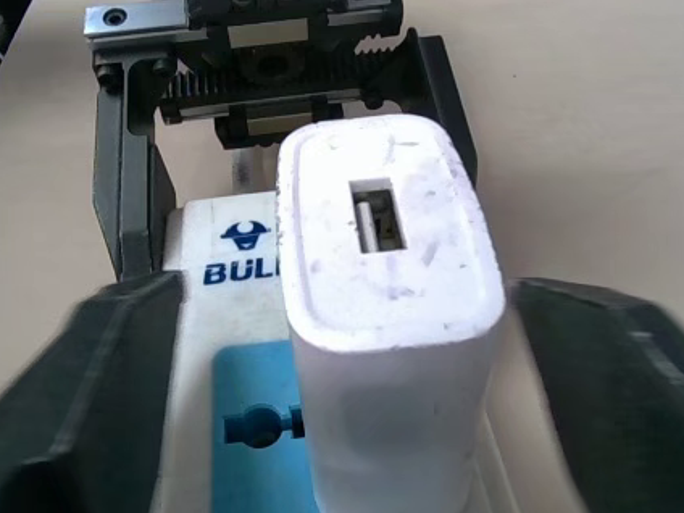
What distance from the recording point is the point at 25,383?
0.07 metres

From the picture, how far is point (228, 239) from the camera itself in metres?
0.14

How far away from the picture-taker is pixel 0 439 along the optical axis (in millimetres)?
60

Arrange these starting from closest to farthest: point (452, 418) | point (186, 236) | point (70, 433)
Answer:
point (70, 433) → point (452, 418) → point (186, 236)

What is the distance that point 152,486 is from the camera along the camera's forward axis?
8.0 cm

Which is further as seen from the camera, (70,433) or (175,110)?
(175,110)

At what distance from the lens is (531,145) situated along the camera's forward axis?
0.20m

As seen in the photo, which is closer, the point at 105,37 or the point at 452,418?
the point at 452,418

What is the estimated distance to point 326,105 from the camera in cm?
16.5

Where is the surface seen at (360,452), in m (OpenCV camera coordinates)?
(0.002, 0.026, 0.085)

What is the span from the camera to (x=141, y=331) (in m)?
0.08

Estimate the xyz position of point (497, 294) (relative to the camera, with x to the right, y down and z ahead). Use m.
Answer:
(0.018, 0.004, 0.076)

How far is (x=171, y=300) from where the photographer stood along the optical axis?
0.322 feet

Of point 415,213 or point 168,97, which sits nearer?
point 415,213

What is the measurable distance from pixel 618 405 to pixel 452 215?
3.0 centimetres

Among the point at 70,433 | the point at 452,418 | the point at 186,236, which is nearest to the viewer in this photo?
the point at 70,433

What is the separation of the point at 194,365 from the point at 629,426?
0.234ft

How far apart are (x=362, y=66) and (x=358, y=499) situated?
11.0 cm

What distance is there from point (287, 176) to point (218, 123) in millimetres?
91

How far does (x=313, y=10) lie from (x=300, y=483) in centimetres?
10.0

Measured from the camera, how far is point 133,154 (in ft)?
0.44

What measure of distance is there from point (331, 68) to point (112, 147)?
0.06 m

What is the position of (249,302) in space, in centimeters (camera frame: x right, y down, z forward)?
(-1.8, 0.9, 12.4)
